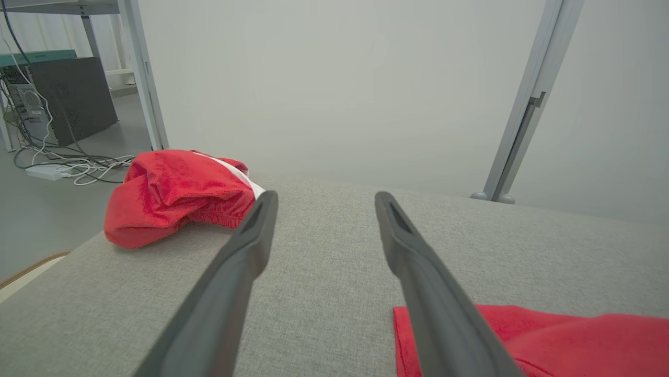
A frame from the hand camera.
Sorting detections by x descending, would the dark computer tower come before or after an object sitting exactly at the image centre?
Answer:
after
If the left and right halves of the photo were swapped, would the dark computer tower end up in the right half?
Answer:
yes
